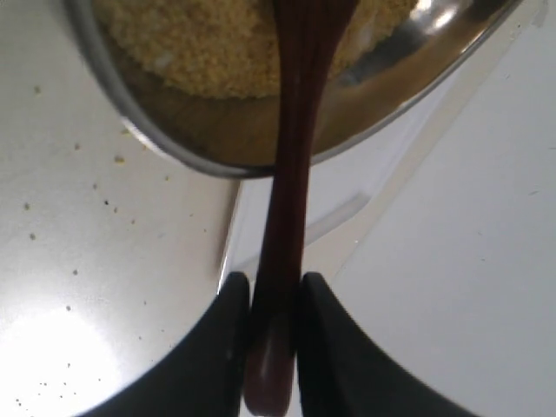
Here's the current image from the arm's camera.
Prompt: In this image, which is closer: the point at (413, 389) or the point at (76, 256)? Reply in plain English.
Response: The point at (413, 389) sits closer.

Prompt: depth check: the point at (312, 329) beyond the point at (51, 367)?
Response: No

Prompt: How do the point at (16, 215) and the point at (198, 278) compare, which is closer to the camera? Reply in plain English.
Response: The point at (16, 215) is the nearer one.

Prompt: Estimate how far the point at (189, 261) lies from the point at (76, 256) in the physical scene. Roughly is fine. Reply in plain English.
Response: About 94 mm.

